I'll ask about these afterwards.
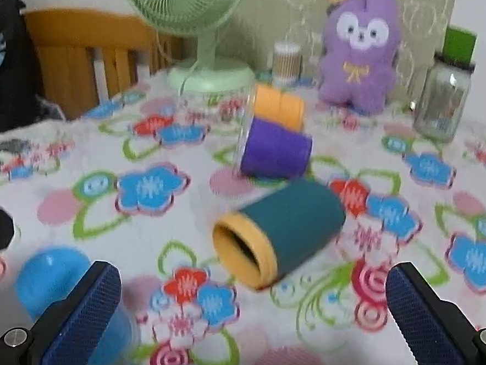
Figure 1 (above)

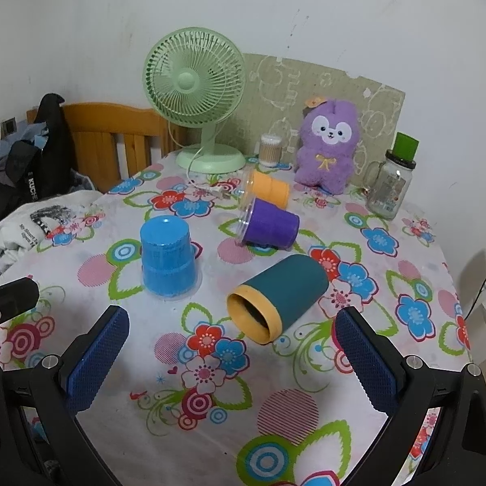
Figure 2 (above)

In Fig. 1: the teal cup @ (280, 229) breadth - 2.5 inches
